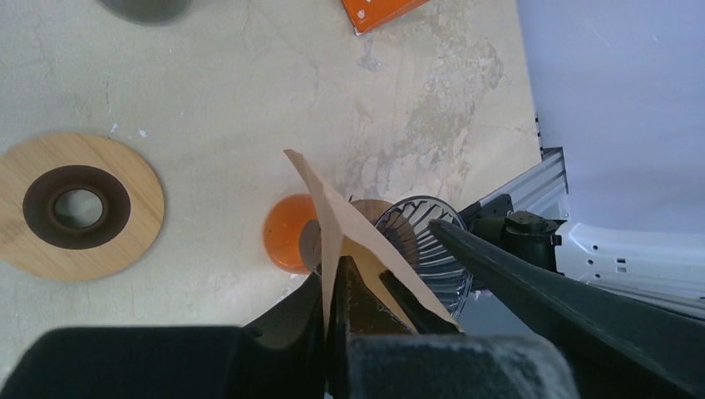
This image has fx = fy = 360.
Where along the depth axis is the spot at (x=232, y=283), counting from the camera?
=> Around 37.1 centimeters
Tell me the distance from the viewpoint to the dripper seen at (x=428, y=249).
=> Around 29.8 centimeters
checking depth order, the spot at (x=613, y=17) or the spot at (x=584, y=136) nearer the camera?
=> The spot at (x=613, y=17)
distance camera the spot at (x=71, y=36)
=> Around 28.7 centimeters
Report the point-to-point distance between the dripper seen at (x=428, y=249) and the spot at (x=232, y=283).
=> Around 20.8 centimeters
Which is closer to the camera if you compare the spot at (x=383, y=306) and the spot at (x=188, y=179)?
=> The spot at (x=383, y=306)
Camera distance of the spot at (x=290, y=45)?
=> Around 39.2 centimeters
